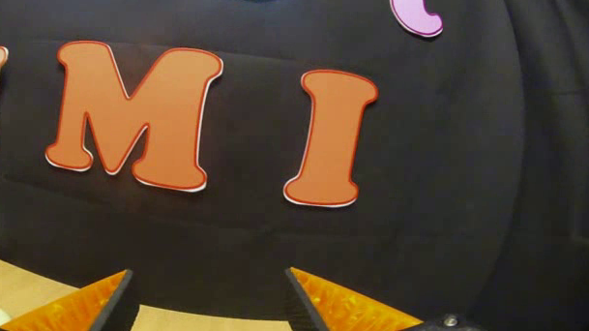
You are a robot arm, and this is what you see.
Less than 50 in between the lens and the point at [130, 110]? yes
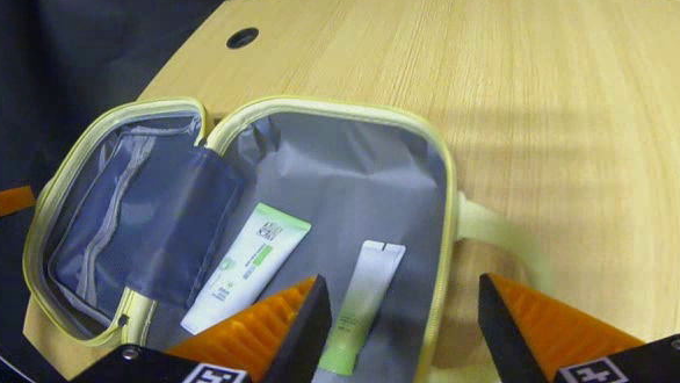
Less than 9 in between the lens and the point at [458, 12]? no
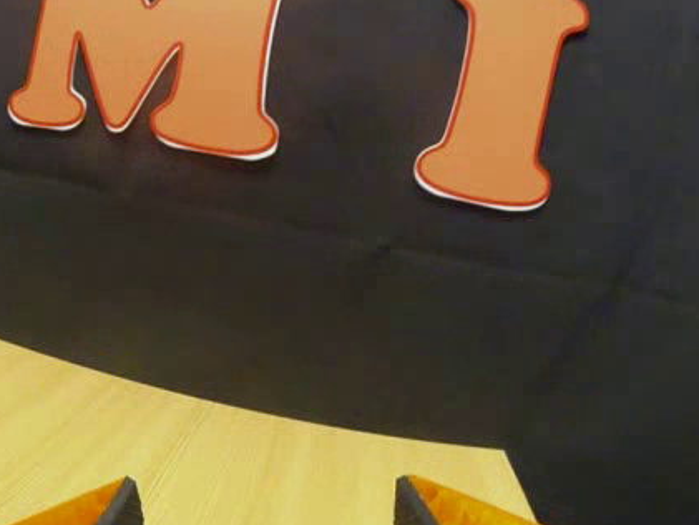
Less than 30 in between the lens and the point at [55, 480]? yes
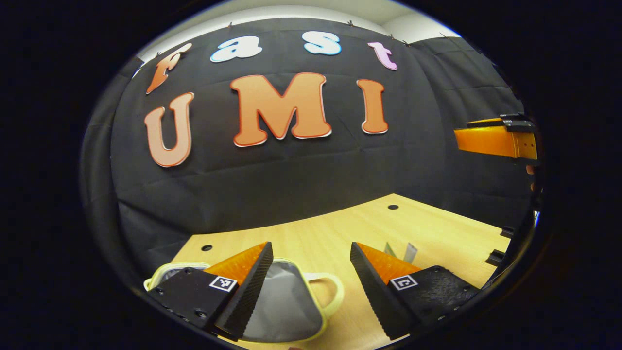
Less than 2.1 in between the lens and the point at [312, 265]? no
